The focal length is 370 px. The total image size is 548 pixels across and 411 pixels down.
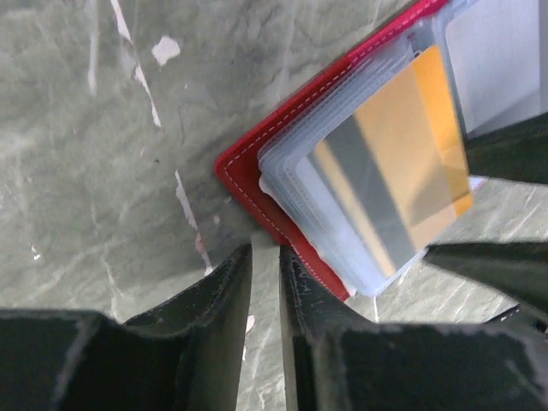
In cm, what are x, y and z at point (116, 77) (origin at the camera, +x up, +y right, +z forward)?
(3.5, -4.3, 10.0)

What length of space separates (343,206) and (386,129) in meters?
0.03

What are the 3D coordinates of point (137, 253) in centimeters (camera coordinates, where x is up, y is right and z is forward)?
(-1.7, -4.9, 13.2)

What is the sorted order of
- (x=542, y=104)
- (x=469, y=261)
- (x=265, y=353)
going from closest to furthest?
(x=469, y=261)
(x=542, y=104)
(x=265, y=353)

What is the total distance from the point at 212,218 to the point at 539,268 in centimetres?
11.1

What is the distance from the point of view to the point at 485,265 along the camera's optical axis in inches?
5.05

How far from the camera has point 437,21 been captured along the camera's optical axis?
124mm

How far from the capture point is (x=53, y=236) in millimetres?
116

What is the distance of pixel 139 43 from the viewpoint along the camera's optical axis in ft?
0.32

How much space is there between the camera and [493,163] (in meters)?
0.15

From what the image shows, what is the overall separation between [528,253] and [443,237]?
0.09 meters

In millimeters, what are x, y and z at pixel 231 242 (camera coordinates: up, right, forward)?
(-15, -17, 147)

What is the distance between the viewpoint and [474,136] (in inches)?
6.05

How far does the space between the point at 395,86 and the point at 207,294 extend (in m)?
0.09

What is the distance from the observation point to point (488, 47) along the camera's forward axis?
135 mm

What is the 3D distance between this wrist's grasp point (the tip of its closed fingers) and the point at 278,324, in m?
0.06

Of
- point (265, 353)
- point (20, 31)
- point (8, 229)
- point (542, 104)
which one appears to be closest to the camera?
point (20, 31)

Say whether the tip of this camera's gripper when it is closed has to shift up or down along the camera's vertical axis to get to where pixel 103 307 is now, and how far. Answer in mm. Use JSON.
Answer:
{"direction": "down", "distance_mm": 20}

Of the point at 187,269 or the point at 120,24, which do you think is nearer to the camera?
the point at 120,24

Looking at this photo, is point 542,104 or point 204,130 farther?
point 542,104

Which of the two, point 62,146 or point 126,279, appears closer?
point 62,146

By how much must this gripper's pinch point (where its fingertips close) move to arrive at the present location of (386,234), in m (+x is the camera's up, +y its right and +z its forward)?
(0.006, 0.051, 0.005)

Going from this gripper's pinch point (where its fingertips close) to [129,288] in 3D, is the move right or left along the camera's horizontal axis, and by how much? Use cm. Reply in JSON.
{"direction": "left", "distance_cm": 5.0}

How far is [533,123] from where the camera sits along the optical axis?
0.13 meters

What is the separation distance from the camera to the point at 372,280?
0.16 metres

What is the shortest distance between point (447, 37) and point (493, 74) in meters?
0.03

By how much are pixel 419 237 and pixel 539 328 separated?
10.94 inches
